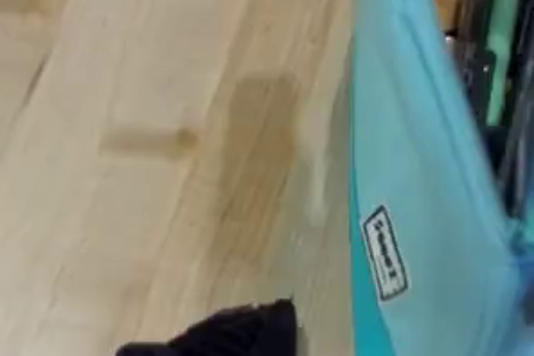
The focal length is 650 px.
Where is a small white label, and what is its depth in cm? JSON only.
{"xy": [389, 272], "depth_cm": 23.9}
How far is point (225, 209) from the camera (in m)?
0.298
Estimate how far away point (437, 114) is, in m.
0.197
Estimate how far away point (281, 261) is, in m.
0.289
